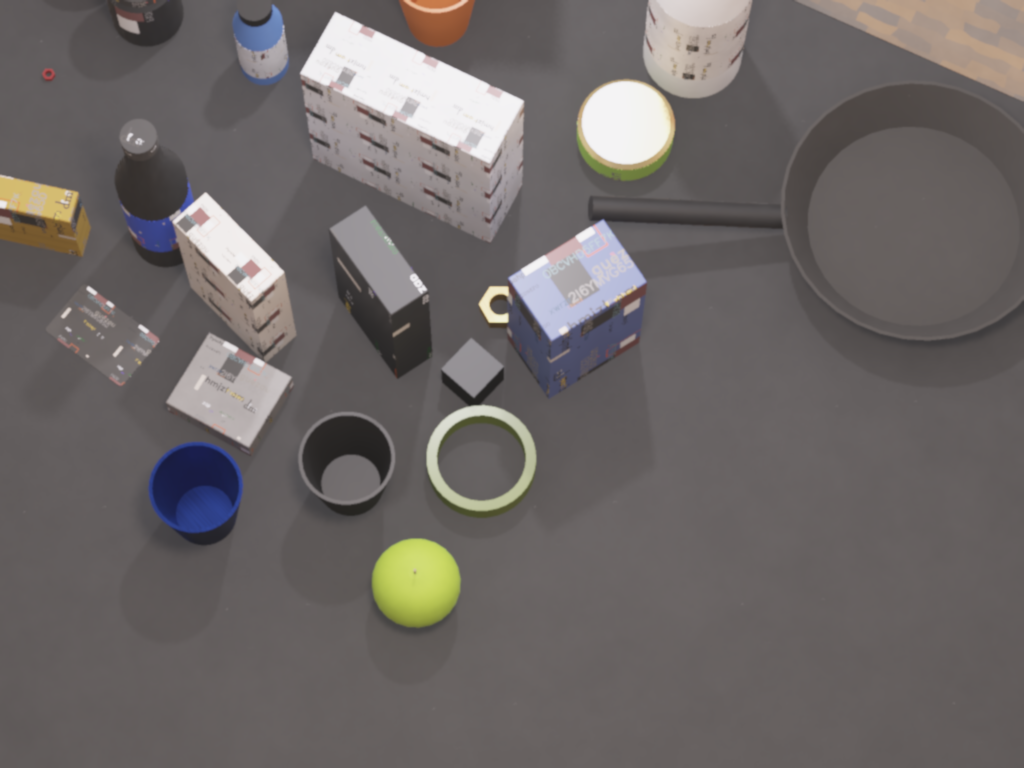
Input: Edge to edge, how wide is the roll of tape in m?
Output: 0.09m
